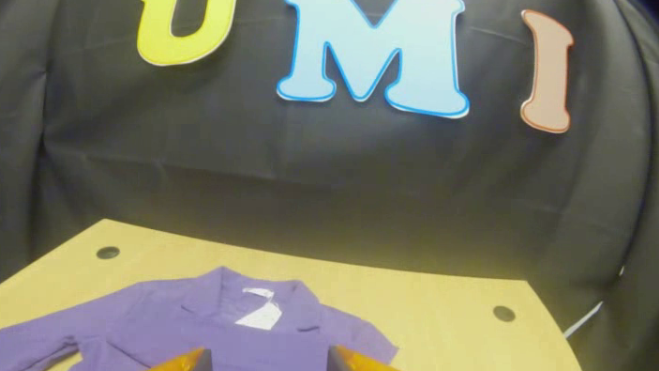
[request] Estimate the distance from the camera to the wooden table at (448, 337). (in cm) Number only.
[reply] 40.4
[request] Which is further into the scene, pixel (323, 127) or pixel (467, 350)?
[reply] pixel (323, 127)
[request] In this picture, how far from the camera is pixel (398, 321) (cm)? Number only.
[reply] 43.9
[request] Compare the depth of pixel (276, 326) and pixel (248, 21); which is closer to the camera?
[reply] pixel (276, 326)
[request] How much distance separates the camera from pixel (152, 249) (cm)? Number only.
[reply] 54.2
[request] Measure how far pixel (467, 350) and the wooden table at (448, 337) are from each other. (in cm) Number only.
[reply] 4.4
